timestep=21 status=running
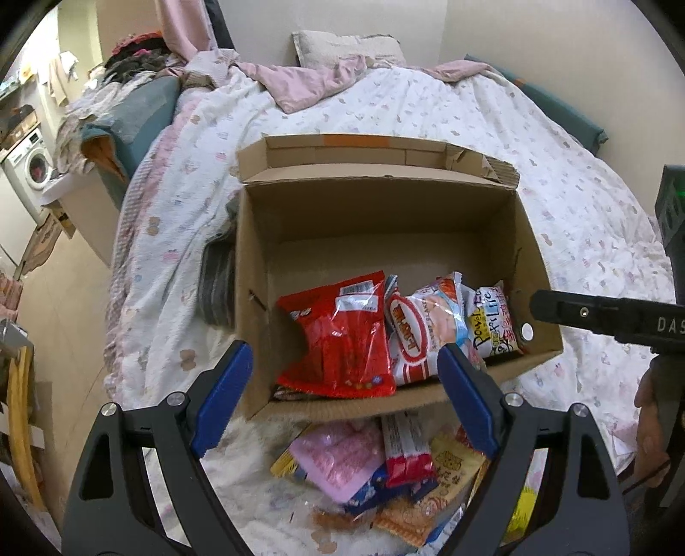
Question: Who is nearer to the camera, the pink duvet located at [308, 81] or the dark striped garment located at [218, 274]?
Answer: The dark striped garment is the nearer one.

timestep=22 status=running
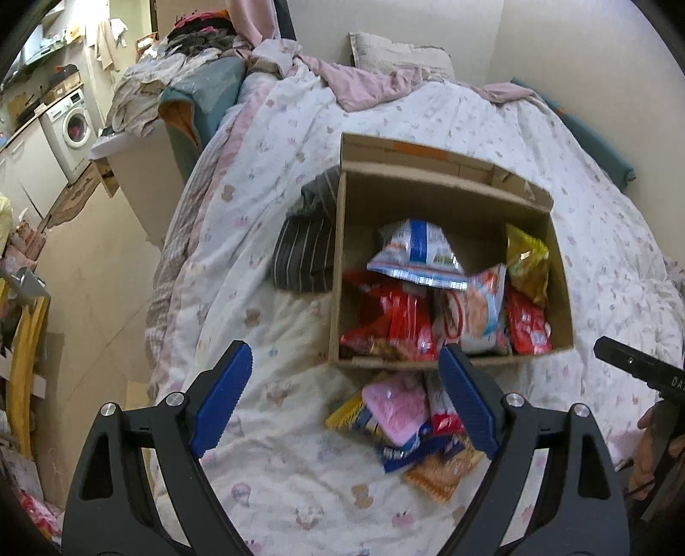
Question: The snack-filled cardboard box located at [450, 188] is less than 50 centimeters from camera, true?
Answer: Yep.

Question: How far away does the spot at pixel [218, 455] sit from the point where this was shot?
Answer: It's 20.0 centimeters away.

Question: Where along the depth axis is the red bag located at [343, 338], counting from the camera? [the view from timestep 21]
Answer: Around 22.0 centimeters.

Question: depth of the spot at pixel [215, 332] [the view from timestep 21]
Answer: About 26.6 centimeters from the camera.

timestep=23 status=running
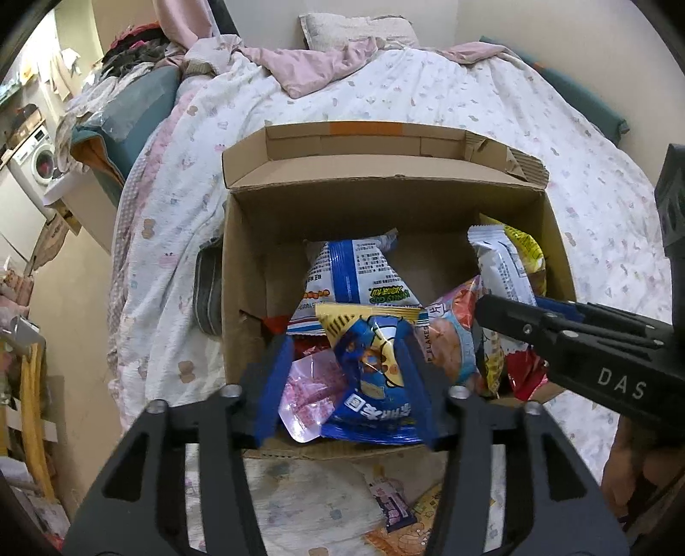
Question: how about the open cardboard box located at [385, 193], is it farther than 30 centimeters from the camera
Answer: Nope.

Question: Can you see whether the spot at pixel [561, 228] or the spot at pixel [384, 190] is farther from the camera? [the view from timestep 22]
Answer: The spot at pixel [561, 228] sits farther back.

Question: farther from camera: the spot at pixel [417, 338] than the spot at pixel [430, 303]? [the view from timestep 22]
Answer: Nope.

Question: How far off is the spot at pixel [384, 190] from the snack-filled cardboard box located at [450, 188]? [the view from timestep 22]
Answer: About 7.3 centimeters.

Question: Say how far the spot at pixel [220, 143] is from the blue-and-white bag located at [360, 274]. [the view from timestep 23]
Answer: My estimate is 35.7 centimeters.

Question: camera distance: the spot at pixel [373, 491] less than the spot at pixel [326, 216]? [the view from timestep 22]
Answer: Yep.

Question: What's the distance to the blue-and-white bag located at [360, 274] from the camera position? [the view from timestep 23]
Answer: It's roughly 19.3 centimeters from the lens.

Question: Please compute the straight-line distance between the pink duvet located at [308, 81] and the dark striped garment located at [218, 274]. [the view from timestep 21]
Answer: I'd say 70.9 centimeters.

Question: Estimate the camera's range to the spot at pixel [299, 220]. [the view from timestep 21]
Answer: The spot at pixel [299, 220] sits about 25.9 centimeters away.

